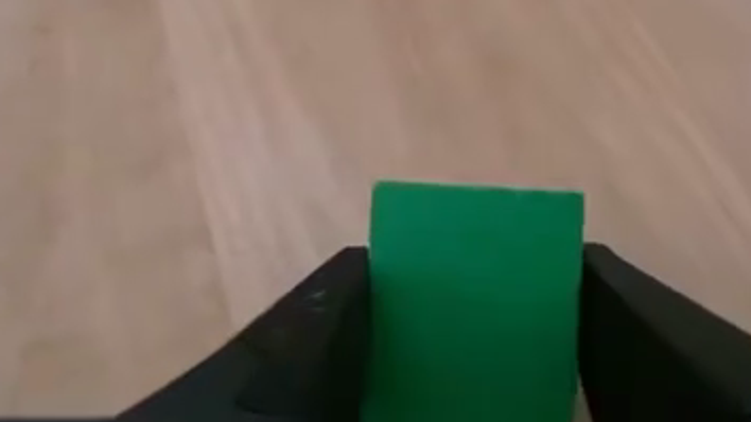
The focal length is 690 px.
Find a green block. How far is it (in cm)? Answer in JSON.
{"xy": [474, 247], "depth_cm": 9.6}
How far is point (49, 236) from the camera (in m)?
0.128
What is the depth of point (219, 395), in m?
0.063
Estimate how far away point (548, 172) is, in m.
0.123
